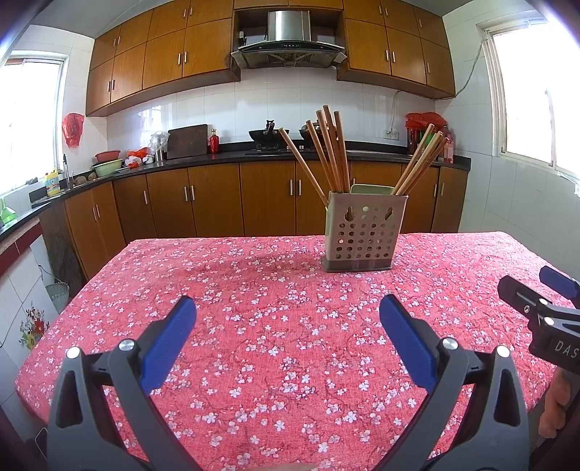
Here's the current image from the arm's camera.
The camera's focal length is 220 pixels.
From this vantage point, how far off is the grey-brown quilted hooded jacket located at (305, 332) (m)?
not in view

Relative to the camera, is pixel (250, 411) farther off than the wok located at (268, 133)?
no

how far away is pixel (196, 415) from the camera in this shot
(Unit: m)
0.15 m

Out of pixel (167, 357) and pixel (305, 138), which is closer in?
pixel (167, 357)

Depth to the range hood, please. (Unit: m)
1.20 m

Of the two, pixel (285, 155) and the perforated grey utensil holder, which is closest to the camera?
the perforated grey utensil holder

The table run brown kitchen cabinets located at (217, 195) is less than 0.74 m from camera, true?
no

